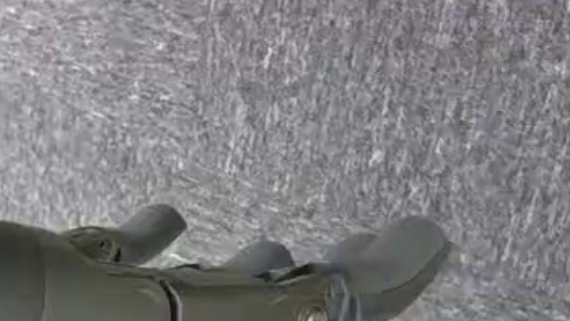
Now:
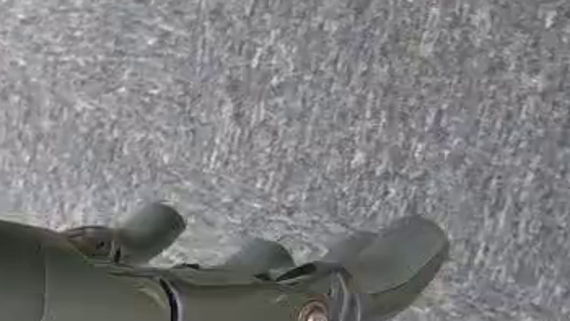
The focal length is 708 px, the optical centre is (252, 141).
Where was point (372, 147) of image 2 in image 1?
[390, 144]
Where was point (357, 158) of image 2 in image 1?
[375, 157]
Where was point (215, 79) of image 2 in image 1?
[227, 81]
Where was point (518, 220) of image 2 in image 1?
[547, 214]
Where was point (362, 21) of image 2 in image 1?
[375, 15]
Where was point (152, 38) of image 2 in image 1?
[161, 43]
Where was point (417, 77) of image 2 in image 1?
[434, 70]
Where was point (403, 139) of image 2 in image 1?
[422, 134]
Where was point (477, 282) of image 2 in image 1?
[506, 280]
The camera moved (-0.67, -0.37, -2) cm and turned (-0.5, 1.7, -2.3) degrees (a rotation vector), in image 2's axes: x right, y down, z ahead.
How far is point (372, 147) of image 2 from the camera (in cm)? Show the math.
Same point in image 1: (390, 144)
Lens distortion: small
Without the rotation = (390, 144) rotated by (0.5, -1.7, 2.3) degrees = (368, 143)
Shift in x = 368 - 372 = -4 px, too small to triangulate
Depth ≈ 71.6 cm
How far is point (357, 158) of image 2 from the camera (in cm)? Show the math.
Same point in image 1: (375, 157)
Lens distortion: small
Without the rotation = (375, 157) rotated by (0.5, -1.7, 2.3) degrees = (353, 155)
Shift in x = 353 - 357 = -4 px, too small to triangulate
Depth ≈ 72.6 cm
